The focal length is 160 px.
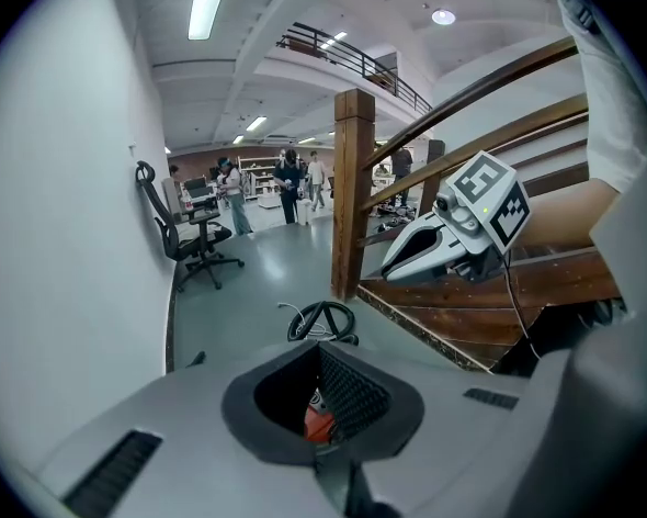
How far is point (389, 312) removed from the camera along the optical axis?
105.8cm

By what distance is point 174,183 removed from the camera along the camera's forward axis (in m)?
1.66

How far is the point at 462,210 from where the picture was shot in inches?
6.11

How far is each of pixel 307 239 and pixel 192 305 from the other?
5.146 feet

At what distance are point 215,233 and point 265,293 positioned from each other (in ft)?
2.18

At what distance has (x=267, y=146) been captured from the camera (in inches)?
212.36

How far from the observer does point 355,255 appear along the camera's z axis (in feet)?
3.43

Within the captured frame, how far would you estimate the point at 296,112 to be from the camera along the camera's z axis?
11.226 feet

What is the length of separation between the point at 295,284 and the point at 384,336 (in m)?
0.81

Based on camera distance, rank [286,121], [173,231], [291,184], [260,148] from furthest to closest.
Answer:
[260,148], [286,121], [291,184], [173,231]

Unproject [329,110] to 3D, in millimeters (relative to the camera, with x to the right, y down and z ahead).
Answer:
(183, -3761, 3382)

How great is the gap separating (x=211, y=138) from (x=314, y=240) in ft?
18.96

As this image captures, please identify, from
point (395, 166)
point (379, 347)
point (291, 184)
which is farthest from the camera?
point (395, 166)

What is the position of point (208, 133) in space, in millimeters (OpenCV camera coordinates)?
(-3540, -3979, 3809)

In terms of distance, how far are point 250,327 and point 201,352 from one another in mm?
345

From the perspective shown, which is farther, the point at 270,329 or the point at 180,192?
the point at 180,192

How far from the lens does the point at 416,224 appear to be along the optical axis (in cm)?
21.8

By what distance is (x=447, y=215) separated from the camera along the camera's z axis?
176mm

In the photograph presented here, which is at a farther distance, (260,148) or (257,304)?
(260,148)

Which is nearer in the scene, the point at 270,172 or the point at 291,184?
the point at 291,184

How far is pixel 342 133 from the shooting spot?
0.72 metres

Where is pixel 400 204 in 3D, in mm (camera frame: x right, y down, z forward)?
(1998, -1406, 3980)

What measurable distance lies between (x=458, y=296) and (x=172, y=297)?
1981 mm
